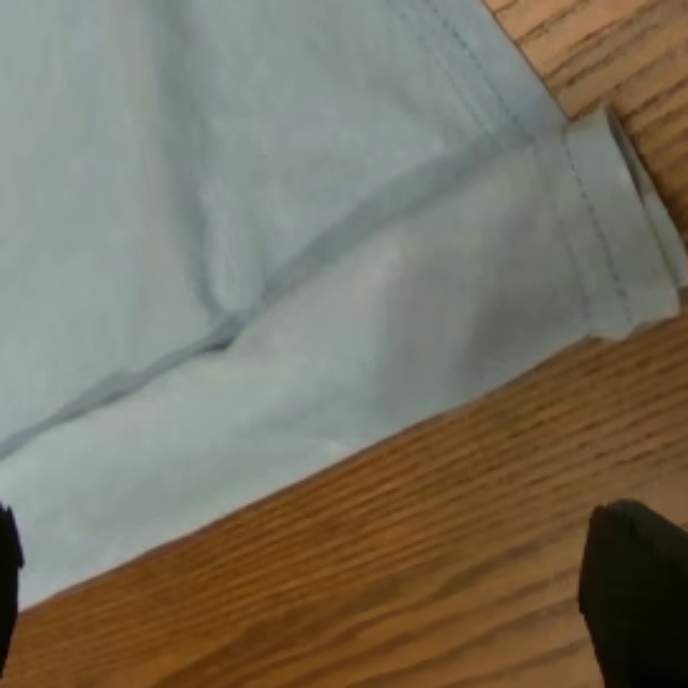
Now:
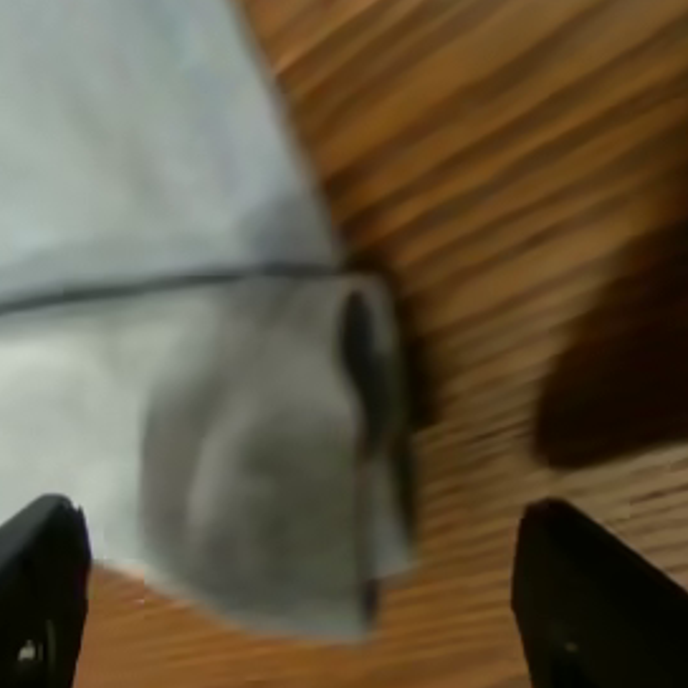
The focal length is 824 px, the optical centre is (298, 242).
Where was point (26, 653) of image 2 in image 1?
on the gripper
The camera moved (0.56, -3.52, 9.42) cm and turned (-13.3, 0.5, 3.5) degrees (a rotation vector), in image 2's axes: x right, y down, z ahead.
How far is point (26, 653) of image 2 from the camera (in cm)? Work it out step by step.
In image 1: it moves with the camera, so can't triangulate
Depth by eye ≈ 7.8 cm
